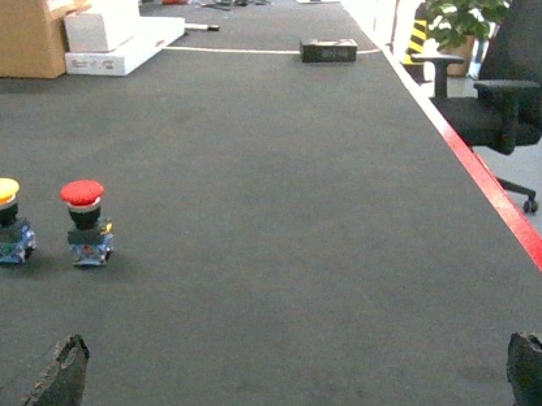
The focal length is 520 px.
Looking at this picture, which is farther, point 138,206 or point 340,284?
point 138,206

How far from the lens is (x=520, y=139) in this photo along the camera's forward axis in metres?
2.094

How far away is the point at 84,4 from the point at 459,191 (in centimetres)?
98.2

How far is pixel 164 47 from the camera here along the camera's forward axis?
4.702ft

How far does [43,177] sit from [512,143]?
1830mm

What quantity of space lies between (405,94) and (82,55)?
69.2cm

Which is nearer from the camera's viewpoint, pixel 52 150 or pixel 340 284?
pixel 340 284

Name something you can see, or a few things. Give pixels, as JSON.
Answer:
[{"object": "black office chair", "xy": [507, 80]}]

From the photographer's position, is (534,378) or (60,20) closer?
(534,378)

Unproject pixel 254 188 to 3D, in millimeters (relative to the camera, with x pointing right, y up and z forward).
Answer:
(-22, 19, 686)

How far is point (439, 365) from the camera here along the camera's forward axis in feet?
1.321

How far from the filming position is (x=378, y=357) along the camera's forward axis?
16.02 inches

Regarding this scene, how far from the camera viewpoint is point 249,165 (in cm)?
75.6

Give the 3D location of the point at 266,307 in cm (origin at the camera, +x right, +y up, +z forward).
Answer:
(-0.4, -9.3, 45.7)

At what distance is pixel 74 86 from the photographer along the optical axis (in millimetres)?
1082

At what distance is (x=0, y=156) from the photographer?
75.3cm

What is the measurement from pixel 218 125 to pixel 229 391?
0.601m

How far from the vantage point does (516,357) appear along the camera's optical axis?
101 millimetres
